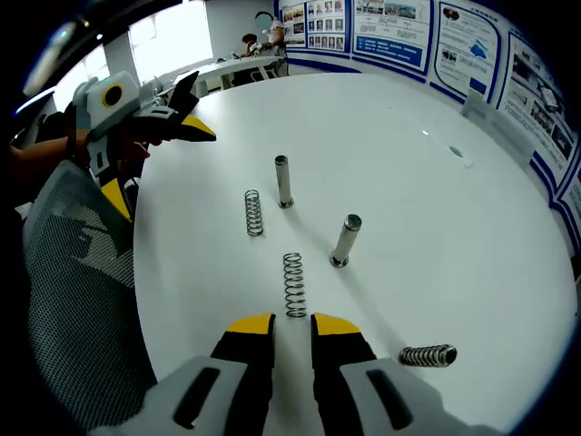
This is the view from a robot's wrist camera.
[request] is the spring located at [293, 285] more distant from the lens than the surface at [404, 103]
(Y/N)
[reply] N
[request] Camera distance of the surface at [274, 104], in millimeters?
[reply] The depth is 387 mm.
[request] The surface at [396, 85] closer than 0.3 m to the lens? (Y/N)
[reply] N
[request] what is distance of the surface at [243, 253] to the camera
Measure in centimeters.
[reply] 17.0 cm.
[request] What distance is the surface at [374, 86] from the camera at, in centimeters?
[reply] About 54.2 cm.
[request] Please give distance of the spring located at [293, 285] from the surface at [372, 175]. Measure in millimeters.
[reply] Around 170 mm, point to point.
